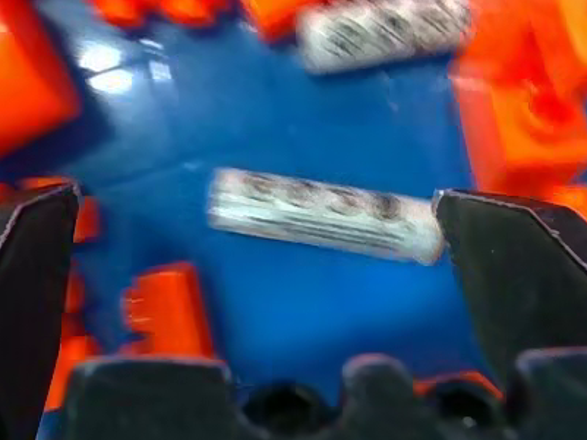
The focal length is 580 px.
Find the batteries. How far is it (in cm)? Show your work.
Location: (327, 214)
Endpoints: (321, 245), (331, 185)
Size in the image = sqrt((331 - 321)^2 + (245 - 185)^2) = 61 px
True size: about 1.3 cm
Depth = focal length * true size / size in the image = 580 * 1.3 / 61 = 12.4 cm
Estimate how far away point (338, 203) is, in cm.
11.9
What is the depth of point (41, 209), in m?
0.09
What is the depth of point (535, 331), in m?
0.08
